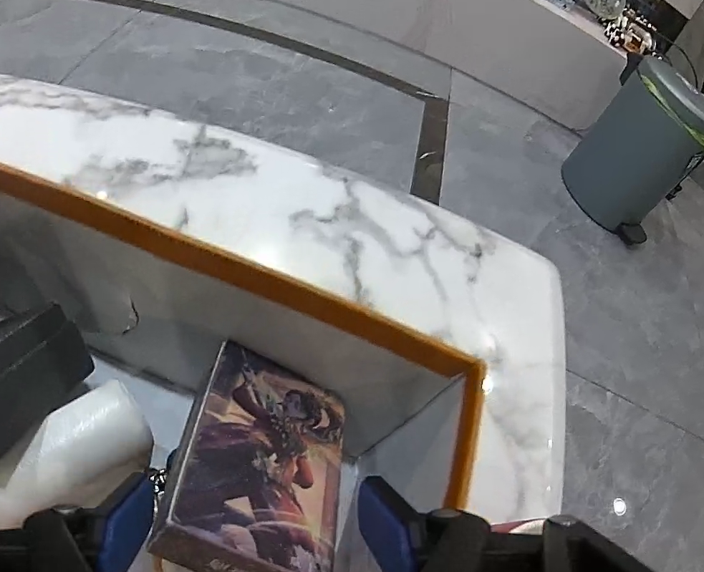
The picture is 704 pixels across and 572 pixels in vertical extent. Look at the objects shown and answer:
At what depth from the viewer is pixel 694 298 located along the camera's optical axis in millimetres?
1145

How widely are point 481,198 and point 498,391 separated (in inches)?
29.98

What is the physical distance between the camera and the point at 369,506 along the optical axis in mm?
106

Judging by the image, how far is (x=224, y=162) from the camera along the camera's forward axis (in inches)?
12.95

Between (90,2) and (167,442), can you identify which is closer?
(167,442)

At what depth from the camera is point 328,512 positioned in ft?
0.495

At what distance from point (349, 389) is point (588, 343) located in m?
0.837

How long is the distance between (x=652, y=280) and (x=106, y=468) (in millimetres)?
1250

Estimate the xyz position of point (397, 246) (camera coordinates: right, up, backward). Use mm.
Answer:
(30, 26, -339)

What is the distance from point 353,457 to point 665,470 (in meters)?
0.880

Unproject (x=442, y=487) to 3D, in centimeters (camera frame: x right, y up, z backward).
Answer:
(3.0, -6.2, -15.2)

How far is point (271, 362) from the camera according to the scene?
0.605ft

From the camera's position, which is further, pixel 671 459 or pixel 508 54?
pixel 508 54

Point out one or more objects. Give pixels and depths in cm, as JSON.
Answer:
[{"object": "white bubble-wrap roll", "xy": [85, 442], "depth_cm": 14.8}, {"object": "illustrated card box", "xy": [261, 471], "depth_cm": 14.8}, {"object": "marble table", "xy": [268, 199], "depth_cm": 32.3}]

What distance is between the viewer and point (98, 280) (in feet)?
0.573

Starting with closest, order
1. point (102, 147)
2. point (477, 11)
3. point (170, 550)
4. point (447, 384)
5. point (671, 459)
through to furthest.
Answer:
point (170, 550), point (447, 384), point (102, 147), point (671, 459), point (477, 11)

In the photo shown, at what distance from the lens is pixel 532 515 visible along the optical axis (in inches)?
10.37

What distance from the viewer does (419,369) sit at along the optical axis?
0.574 feet
